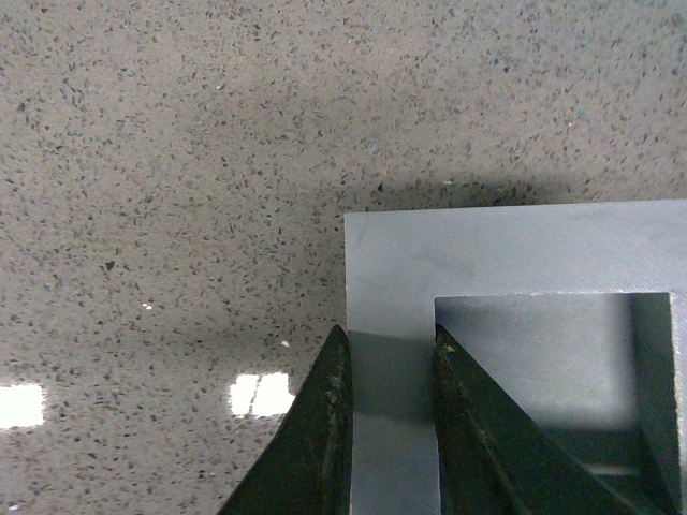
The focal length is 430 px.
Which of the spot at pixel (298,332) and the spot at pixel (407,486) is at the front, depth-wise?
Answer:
Going with the spot at pixel (407,486).
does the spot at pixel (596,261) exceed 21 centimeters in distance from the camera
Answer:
no
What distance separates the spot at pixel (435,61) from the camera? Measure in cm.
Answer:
The depth is 18 centimeters.
